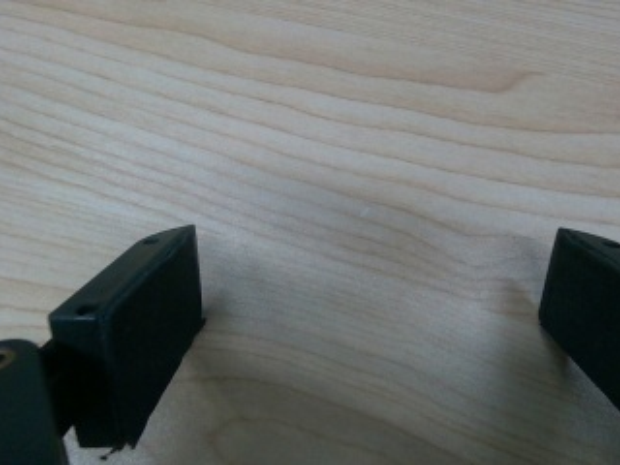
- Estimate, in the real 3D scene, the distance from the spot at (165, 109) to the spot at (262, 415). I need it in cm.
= 9.6
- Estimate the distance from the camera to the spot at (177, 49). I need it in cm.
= 14.8
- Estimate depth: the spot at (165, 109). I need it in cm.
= 13.5
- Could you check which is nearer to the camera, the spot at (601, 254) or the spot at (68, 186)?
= spot at (601, 254)
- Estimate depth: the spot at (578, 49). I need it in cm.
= 14.0
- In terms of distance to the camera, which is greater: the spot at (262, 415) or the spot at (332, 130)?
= spot at (332, 130)
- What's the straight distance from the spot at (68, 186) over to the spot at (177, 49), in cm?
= 6.1
